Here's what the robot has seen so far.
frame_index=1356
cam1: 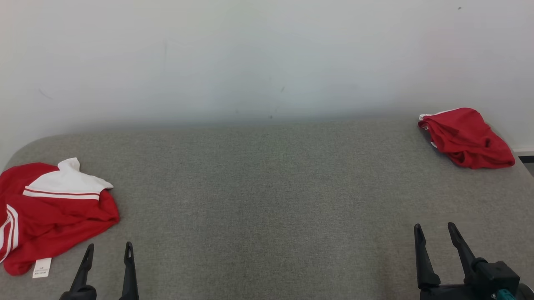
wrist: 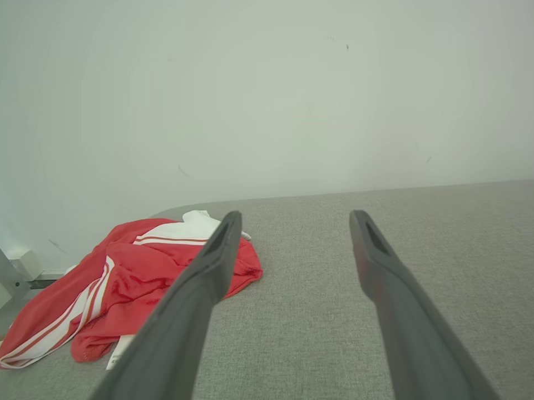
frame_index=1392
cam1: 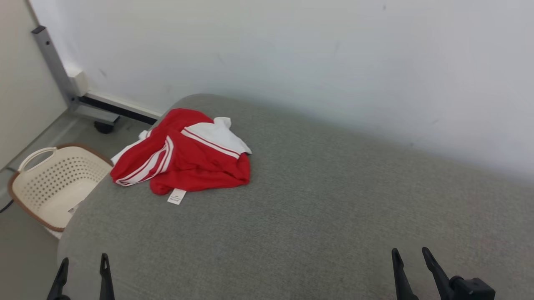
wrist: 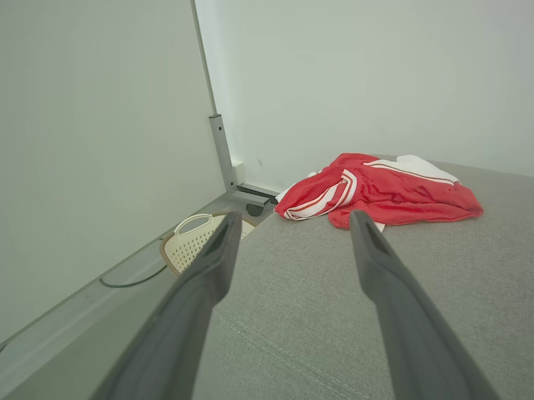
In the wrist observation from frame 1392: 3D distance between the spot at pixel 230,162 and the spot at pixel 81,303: 0.639 m
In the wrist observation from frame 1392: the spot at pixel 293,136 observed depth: 0.909 m
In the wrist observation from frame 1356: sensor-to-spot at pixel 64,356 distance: 0.271 m
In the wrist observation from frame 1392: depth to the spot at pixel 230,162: 1.048 m
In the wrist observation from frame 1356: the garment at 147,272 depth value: 0.316 m
